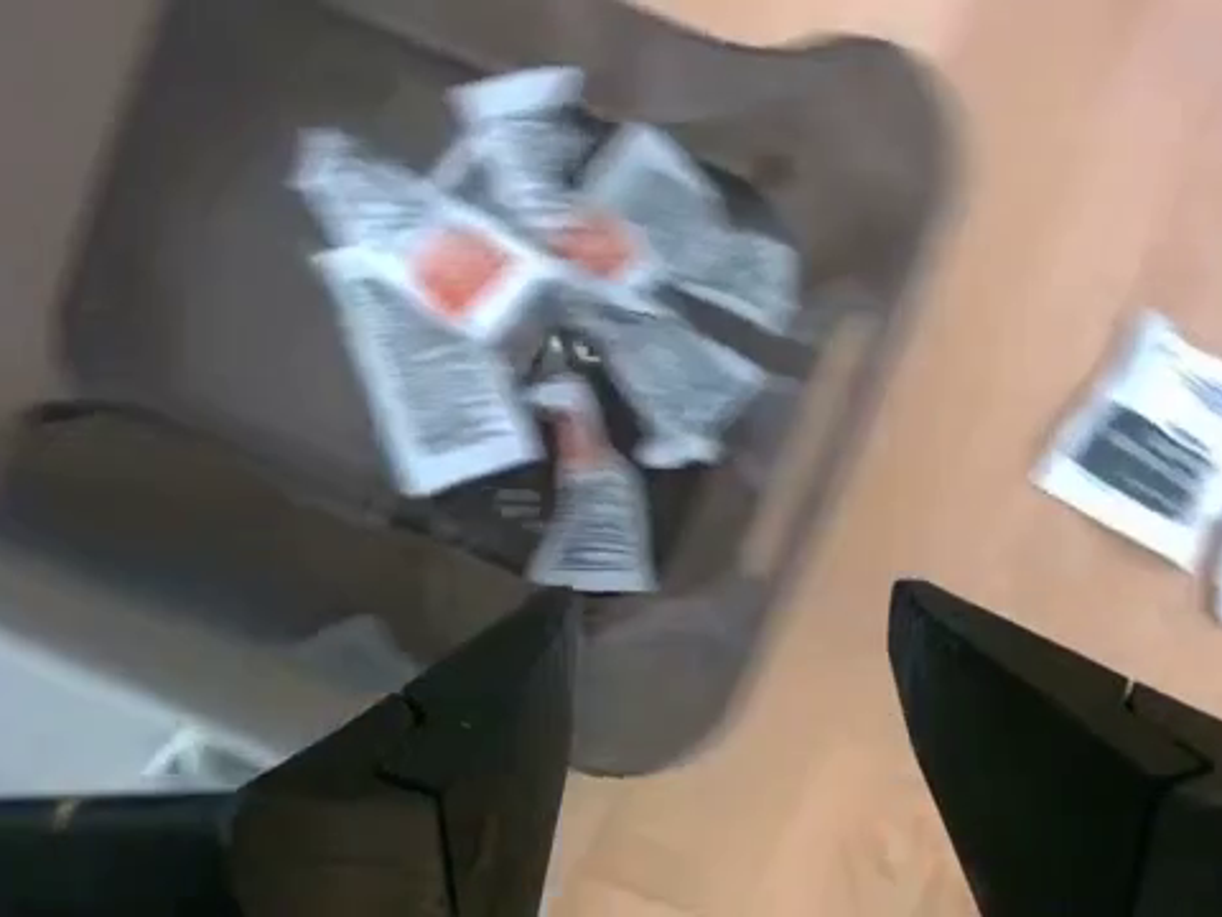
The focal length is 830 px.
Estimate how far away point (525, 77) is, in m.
0.188
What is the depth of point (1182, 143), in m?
0.219
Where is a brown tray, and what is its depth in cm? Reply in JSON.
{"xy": [199, 475], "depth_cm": 21.7}
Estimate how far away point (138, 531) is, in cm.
21.8
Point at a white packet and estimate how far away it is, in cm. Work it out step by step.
Pixel: (1157, 454)
Endpoints: (1117, 530), (1217, 358)
Apparent span = √((1217 − 1117)² + (530 − 358)²) = 199 px
Real span ≈ 5.4 cm
Depth = focal length × real span / apparent span = 830 × 5.4 / 199 = 22.5 cm
